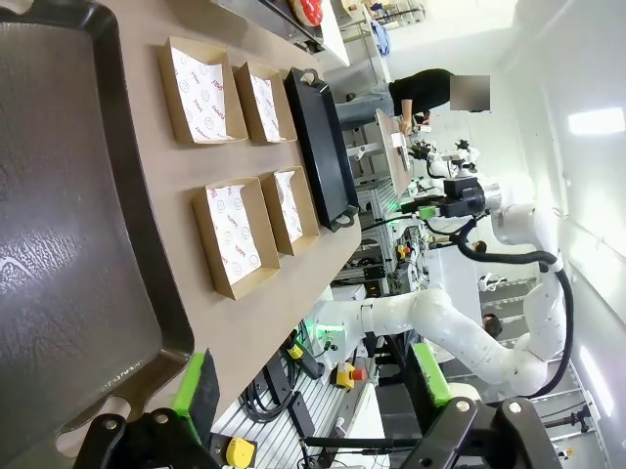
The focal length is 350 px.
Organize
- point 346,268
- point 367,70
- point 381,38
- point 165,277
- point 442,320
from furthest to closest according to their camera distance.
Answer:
point 367,70 → point 381,38 → point 346,268 → point 442,320 → point 165,277

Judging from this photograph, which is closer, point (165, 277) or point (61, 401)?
point (61, 401)

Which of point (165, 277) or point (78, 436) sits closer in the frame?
point (78, 436)

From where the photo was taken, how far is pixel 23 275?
0.675ft

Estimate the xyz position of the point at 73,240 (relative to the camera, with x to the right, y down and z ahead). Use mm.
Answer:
(-203, 1, 254)

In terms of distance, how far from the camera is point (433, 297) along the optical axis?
0.89 meters

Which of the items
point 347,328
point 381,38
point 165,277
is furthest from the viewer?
point 381,38

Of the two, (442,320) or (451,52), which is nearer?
(442,320)

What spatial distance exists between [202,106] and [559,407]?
13.969ft

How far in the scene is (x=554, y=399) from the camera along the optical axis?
9.831 ft

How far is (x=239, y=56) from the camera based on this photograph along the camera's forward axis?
1.841 ft

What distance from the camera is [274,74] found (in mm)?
665

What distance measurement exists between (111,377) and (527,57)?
15.883ft

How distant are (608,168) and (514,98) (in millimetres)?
2187

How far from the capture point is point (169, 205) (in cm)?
37.7

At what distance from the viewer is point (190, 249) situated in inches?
15.68

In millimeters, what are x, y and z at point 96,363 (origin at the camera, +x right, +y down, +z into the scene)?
(-186, 107, 252)

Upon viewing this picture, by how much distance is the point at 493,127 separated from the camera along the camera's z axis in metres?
4.17

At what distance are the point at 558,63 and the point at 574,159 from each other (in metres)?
1.05

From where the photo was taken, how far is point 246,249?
50.9 centimetres

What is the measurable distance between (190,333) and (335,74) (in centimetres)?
430.7

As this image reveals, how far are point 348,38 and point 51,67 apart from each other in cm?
429.7

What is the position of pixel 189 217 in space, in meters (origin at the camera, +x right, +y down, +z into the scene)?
(-0.147, -0.026, 0.404)
